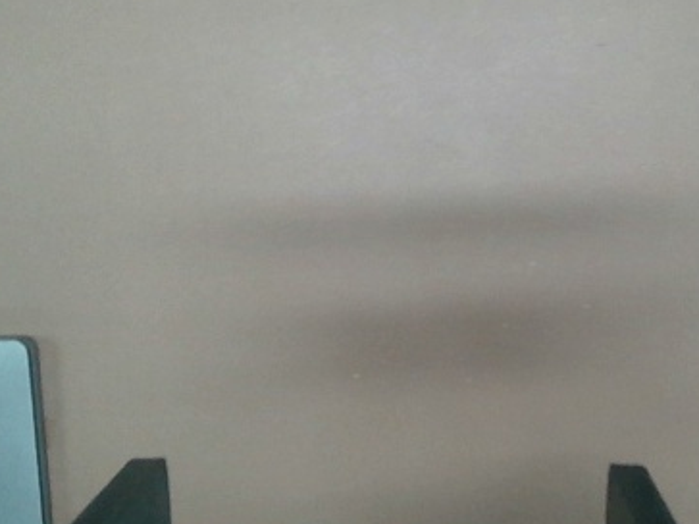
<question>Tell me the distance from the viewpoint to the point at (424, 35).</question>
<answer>Its depth is about 49.8 cm.</answer>
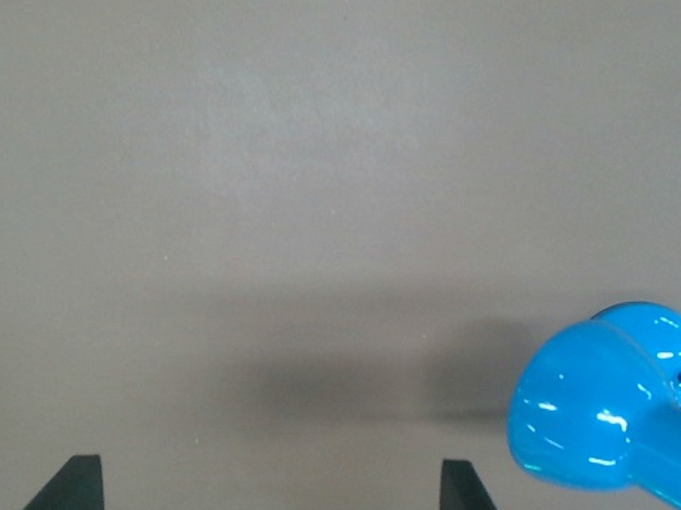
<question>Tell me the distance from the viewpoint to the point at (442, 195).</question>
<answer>Its depth is about 56.8 cm.</answer>
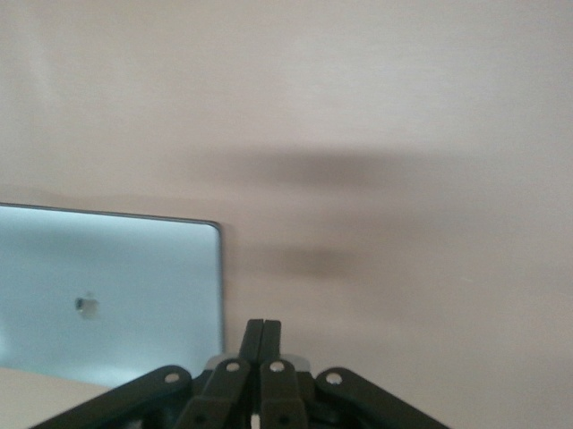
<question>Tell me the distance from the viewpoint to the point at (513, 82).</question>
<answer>Its depth is about 26.2 cm.</answer>
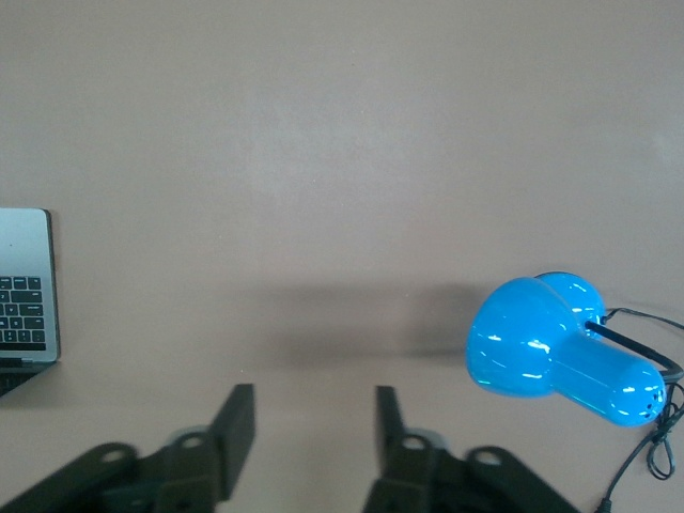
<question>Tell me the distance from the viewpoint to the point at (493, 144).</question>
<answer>Its depth is about 55.8 cm.</answer>
